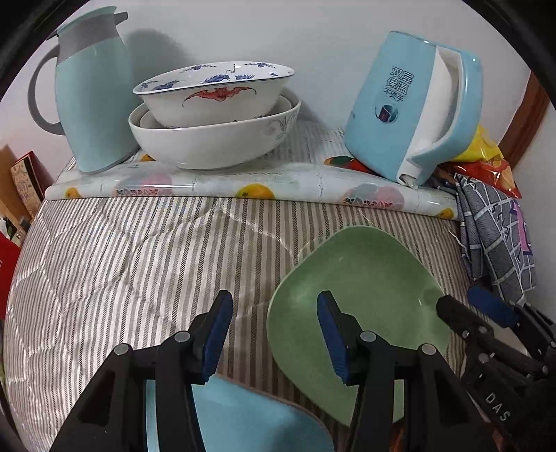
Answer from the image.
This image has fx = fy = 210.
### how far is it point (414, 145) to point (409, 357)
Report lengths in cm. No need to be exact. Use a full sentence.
The vector from point (414, 145) to point (409, 357) has a length of 22 centimeters.

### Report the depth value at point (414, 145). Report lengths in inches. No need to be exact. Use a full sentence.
The depth of point (414, 145) is 7 inches.

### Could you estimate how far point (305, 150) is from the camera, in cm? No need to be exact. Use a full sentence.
Seen from the camera, point (305, 150) lies at a depth of 26 centimeters.

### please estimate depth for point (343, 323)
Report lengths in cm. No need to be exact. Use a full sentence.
In camera coordinates, point (343, 323) has a depth of 9 centimeters.

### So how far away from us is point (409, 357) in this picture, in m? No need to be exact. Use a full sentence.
From where the picture was taken, point (409, 357) is about 0.06 meters away.

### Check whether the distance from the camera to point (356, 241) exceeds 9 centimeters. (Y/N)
Y

